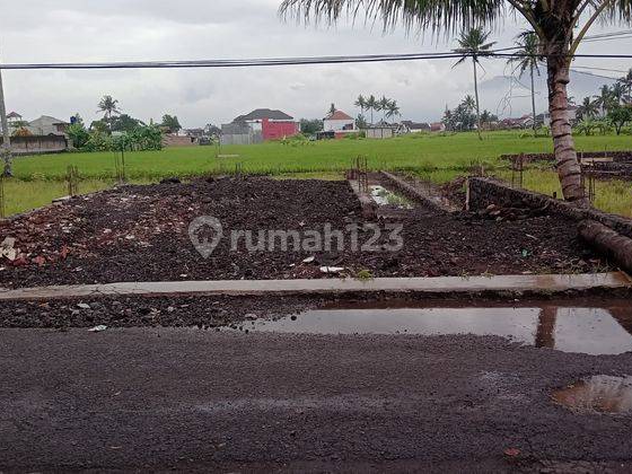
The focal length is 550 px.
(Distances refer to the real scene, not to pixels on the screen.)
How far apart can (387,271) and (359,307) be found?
1.22 metres

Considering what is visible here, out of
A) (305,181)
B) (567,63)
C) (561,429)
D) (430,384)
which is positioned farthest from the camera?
(305,181)

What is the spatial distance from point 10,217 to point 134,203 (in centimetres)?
285

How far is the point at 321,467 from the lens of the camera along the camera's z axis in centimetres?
303

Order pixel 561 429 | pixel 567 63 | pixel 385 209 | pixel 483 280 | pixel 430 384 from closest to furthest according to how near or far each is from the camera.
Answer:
pixel 561 429 → pixel 430 384 → pixel 483 280 → pixel 567 63 → pixel 385 209

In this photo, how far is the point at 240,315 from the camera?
5.85 m

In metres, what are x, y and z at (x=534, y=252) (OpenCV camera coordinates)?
(3.14, 0.22, 8.06)

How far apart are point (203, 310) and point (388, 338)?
2.06 m

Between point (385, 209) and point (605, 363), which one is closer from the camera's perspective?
point (605, 363)

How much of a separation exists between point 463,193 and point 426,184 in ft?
10.2

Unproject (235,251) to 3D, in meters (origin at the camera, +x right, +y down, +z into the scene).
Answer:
(-1.32, 0.23, 8.98)

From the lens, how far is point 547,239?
28.2 ft

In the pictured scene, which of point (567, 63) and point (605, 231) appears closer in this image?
point (605, 231)

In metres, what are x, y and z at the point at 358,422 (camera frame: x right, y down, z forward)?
(0.27, 1.18, 3.52)

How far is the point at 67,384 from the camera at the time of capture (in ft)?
13.8

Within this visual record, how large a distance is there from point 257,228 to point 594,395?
25.3 ft

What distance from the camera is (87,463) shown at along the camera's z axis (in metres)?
3.10

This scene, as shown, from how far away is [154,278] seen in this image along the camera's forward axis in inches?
290

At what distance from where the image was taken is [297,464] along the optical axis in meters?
3.06

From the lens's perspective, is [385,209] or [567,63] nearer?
[567,63]

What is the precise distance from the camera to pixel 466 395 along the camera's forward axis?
388cm

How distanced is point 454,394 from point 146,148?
178 feet

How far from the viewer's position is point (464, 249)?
8.26 metres
